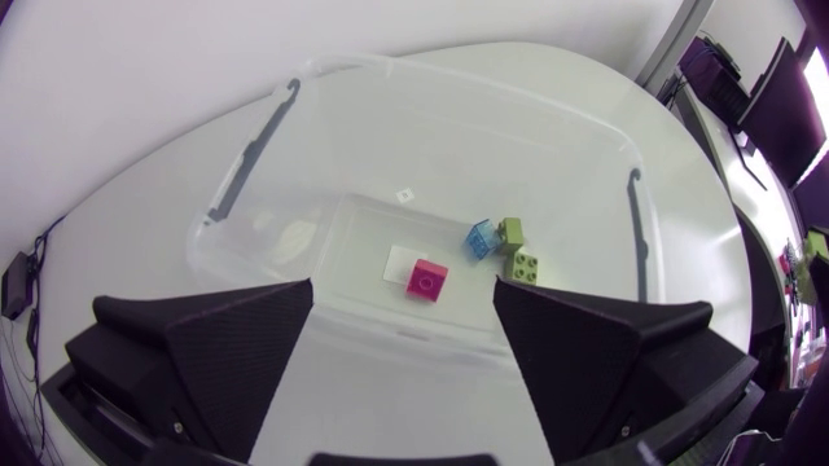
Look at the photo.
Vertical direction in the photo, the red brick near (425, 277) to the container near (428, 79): up.
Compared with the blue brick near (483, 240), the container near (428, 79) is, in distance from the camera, closer.
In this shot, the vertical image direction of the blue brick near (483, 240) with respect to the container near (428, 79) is down.
